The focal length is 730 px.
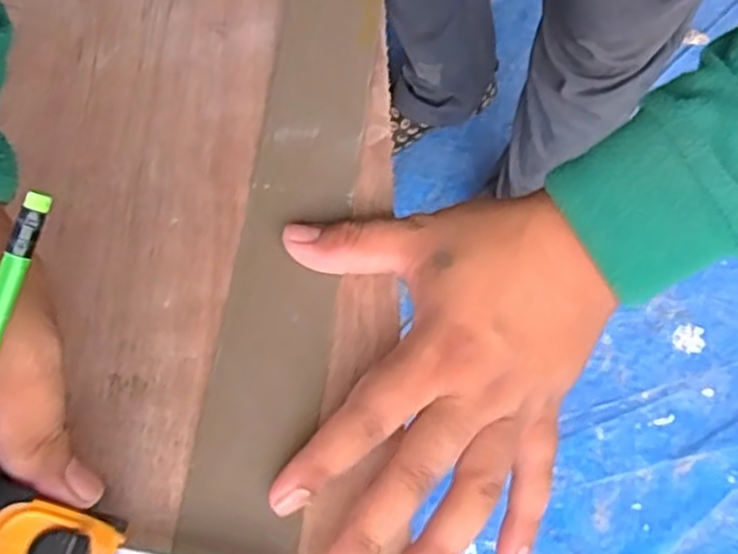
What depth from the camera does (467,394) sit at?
0.950 ft

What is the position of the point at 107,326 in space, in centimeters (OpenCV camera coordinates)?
(-11.3, 2.0, 32.2)

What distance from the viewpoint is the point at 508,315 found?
0.287 metres

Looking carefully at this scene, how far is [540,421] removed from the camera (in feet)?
1.045

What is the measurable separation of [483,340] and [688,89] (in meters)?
0.126

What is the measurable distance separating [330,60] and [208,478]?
8.00 inches

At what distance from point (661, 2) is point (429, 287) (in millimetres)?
415

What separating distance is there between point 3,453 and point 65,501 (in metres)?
0.027

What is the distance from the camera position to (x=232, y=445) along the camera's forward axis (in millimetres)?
305

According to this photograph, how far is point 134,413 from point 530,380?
0.532 ft

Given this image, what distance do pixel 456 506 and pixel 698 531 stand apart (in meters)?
0.759

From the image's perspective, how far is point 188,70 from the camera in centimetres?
36.4

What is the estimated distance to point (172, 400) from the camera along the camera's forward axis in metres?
0.312

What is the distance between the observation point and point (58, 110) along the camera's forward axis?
13.93 inches

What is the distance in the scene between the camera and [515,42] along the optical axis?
114.6cm

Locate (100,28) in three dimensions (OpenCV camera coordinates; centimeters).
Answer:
(-14.0, -13.1, 37.0)

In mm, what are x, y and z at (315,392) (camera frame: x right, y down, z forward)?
(-22, 47, 315)

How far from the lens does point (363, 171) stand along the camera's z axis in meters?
0.351
